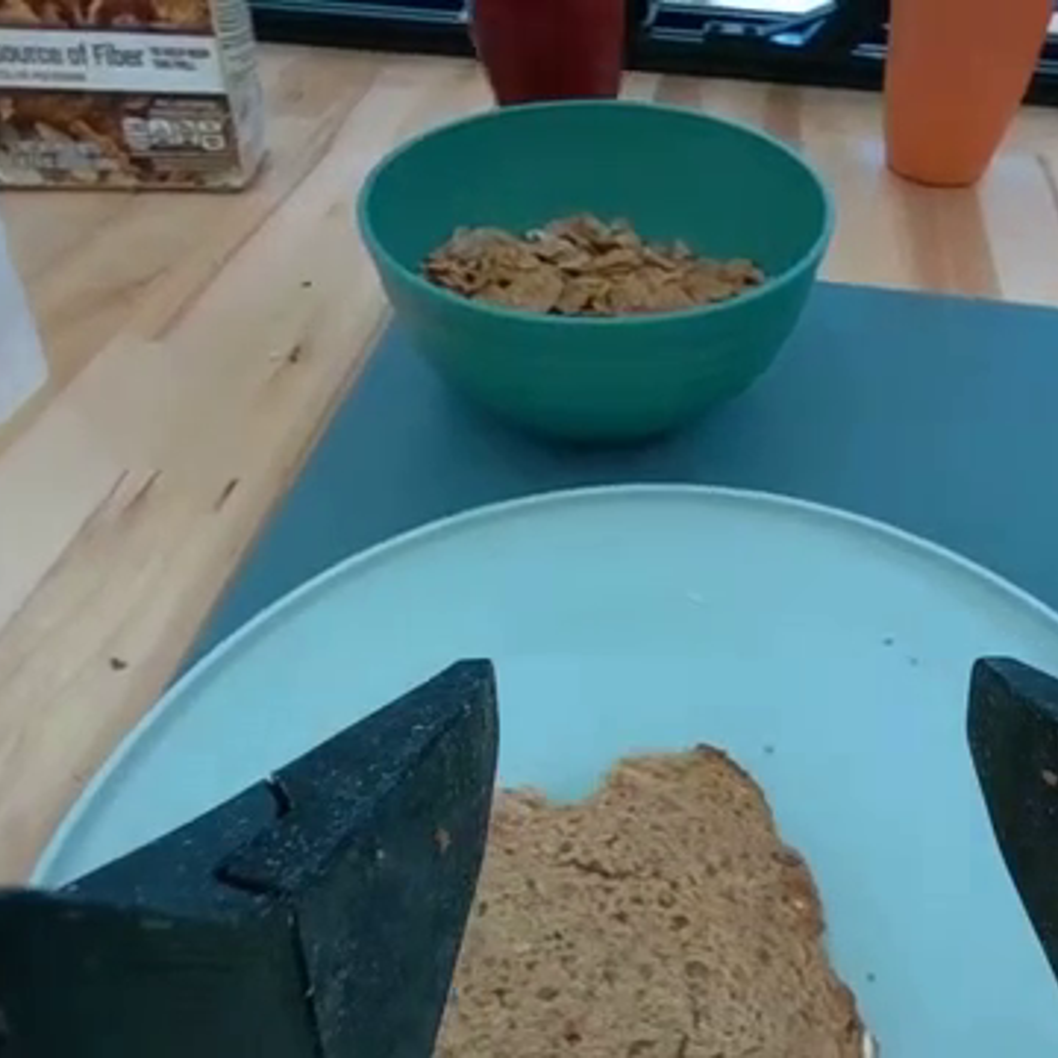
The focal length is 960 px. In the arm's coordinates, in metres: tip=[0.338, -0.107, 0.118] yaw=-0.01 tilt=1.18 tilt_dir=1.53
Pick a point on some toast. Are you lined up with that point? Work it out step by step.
Toast: pixel (642, 927)
Going straight down, the gripper lands at: (664, 1033)
Offset right in the image ~ -0.004 m
Offset up in the image ~ 0.020 m
Image right, in the arm's axes = (cos(yaw), sin(yaw)) = (cos(-0.01), sin(-0.01)) = (1.000, -0.010)
Image up, in the arm's axes = (-sin(yaw), cos(yaw)) = (0.010, 1.000)
Move = offset right * image right + offset up * image up = -0.004 * (1.000, -0.010) + 0.020 * (0.010, 1.000) = (-0.004, 0.020) m
Goal = tip + move = (0.338, -0.107) + (-0.004, 0.020) = (0.334, -0.087) m
Distance to move = sqrt((-0.004)**2 + 0.020**2) = 0.02040 m
Lined up (within 0.02 m)? 0.02040 >= 0.02, so no
